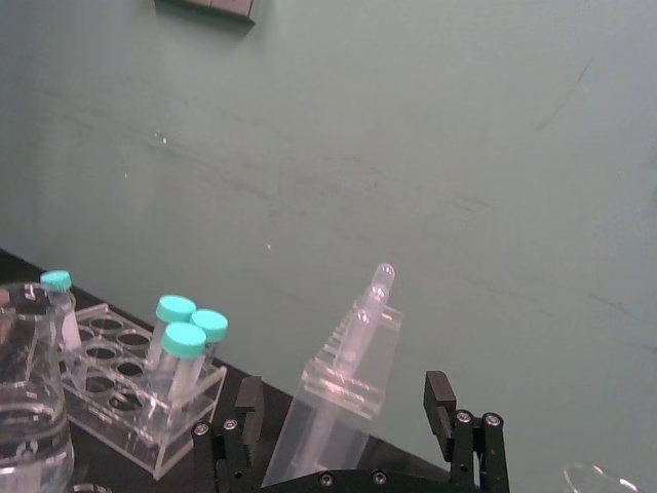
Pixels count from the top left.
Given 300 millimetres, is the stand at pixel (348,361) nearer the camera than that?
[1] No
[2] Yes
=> 2
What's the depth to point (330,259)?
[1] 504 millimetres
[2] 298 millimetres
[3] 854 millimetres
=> 3
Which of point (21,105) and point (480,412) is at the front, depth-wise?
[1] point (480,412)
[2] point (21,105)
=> 1
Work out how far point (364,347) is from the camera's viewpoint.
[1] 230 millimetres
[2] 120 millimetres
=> 1
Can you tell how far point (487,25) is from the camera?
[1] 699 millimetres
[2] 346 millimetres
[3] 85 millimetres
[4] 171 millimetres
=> 1
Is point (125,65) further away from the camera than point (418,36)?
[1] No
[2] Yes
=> 2
